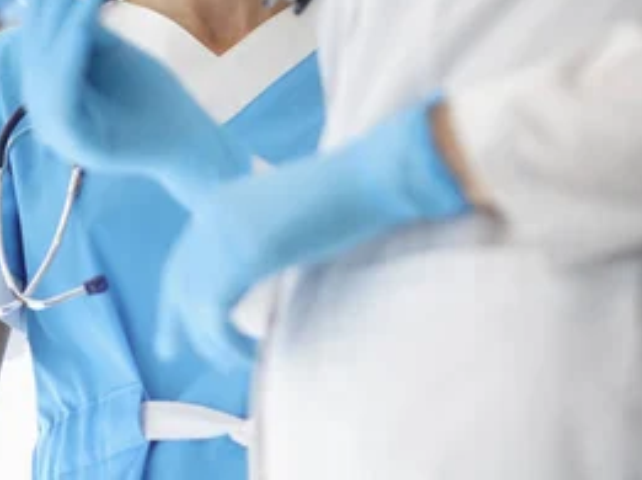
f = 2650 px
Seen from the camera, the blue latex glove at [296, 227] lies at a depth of 1.46 m.
